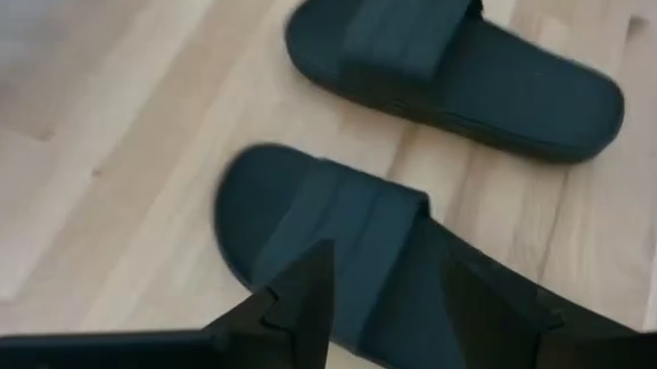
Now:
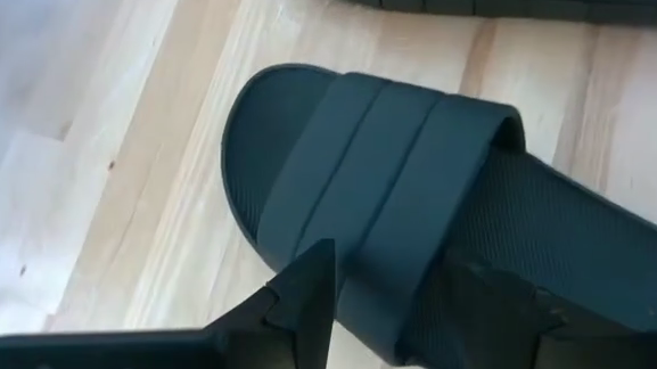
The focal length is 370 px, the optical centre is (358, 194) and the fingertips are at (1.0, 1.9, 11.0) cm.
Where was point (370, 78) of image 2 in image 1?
[338, 165]
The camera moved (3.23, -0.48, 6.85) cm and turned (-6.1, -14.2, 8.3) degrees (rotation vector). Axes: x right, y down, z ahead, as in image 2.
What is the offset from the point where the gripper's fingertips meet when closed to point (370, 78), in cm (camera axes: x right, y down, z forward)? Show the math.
Match in image 1: (338, 165)
Lens distortion: small
With the camera's turn undone = (338, 165) rotated by (6.1, 14.2, -8.3) degrees = (424, 121)
Shift in x = 424 - 370 = 54 px
Pixels from centre = 424 - 358 = 66 px
Depth = (focal length · move right - pixels from centre · move ahead) / shift = (370 · 3.23 - 66 · 6.85) / 54 = (1195.1 - 452.1) / 54 = 743 / 54 = 13.8 cm
Right of the camera = (x - centre x) · depth / focal length = (370 - 358) · 13.8 / 370 = 0.4 cm
Down from the camera = (y - centre y) · depth / focal length = (78 - 194) · 13.8 / 370 = -4.3 cm
From the fingertips = (right, down, depth) - fingertips = (0.4, -4.3, 13.8) - (1.0, 1.9, 11.0) = (-0.6, -6.2, 2.8) cm
Between the fingers? no
